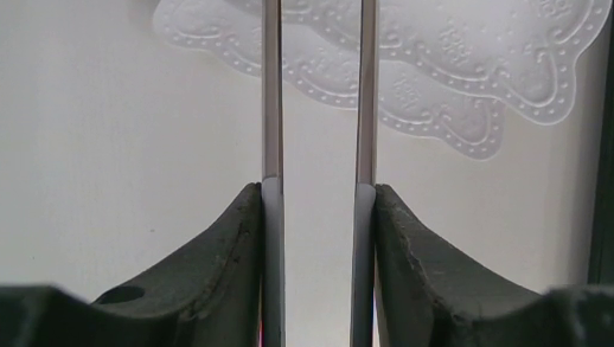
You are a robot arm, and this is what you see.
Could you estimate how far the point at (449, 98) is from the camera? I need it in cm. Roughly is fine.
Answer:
35 cm
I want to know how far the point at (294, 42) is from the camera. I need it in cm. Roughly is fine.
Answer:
34 cm
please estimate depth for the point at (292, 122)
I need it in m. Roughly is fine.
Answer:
0.36 m
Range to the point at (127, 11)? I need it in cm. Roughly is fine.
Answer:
35 cm
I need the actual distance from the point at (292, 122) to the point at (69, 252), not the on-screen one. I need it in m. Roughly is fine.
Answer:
0.19 m
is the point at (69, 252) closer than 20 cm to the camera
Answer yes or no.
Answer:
no
